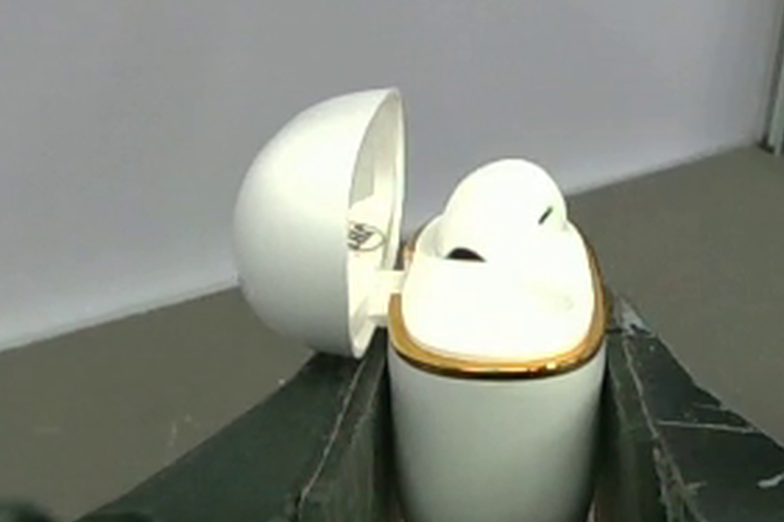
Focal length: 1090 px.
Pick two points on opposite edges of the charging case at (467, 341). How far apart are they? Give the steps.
True span ≈ 5.2 cm
Opposite edges: (306, 109), (588, 515)
Span in pixels = √((588 − 306)² + (515 − 109)²) = 494 px
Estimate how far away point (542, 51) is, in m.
0.898
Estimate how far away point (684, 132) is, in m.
1.040
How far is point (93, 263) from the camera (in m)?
0.737
